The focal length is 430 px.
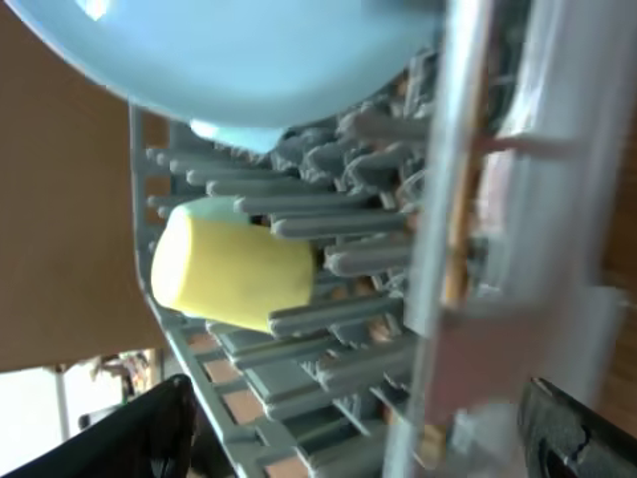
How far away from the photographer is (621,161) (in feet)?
0.51

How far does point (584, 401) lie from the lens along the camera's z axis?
0.570 feet

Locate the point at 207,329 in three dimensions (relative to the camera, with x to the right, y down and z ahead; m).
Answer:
(-0.104, 0.087, 0.421)

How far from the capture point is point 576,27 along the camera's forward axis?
0.11 metres

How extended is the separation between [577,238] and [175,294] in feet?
0.70

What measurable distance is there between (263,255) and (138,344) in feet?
1.71

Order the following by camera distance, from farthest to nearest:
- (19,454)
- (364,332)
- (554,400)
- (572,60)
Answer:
(19,454)
(364,332)
(572,60)
(554,400)

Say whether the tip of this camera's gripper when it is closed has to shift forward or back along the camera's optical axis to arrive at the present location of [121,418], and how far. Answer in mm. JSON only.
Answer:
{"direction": "back", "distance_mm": 21}

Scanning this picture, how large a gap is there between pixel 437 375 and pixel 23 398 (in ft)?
8.79

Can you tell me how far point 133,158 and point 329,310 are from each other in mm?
371

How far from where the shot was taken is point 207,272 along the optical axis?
0.26 metres

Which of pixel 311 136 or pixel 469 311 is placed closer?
pixel 469 311

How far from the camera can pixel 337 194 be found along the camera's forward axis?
0.29m

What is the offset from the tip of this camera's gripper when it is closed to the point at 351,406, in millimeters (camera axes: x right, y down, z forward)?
(16, 87, 215)

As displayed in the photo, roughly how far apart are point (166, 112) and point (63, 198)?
0.53m

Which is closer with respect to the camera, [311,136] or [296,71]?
[296,71]

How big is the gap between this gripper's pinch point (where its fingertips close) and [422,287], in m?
0.04

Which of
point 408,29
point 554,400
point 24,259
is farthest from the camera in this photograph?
point 24,259

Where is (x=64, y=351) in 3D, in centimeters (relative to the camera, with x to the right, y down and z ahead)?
(-36.9, 16.4, 66.1)

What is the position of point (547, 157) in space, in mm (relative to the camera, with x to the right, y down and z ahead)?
(69, -25, 124)

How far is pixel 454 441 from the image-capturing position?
6.02 inches

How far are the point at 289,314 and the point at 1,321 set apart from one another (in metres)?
0.57

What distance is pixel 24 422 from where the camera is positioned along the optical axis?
225.2 cm

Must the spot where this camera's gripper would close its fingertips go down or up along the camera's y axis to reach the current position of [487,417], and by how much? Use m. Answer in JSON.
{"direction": "down", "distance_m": 0.031}

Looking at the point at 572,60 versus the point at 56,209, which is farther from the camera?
the point at 56,209

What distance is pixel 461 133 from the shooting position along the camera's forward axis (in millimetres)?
103

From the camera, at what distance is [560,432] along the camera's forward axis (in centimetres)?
7.3
